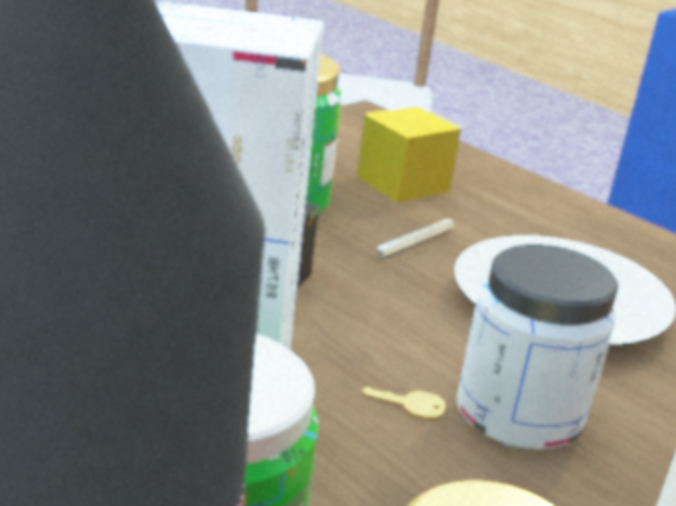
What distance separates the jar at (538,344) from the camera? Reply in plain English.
Its depth is about 52.6cm.
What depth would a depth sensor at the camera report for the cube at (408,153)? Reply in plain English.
81.9cm, roughly.
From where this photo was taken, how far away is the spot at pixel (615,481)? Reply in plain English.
54.8cm from the camera.
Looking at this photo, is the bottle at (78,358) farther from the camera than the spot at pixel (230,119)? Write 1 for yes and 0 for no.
0
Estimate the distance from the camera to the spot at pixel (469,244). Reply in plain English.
About 78.4cm.
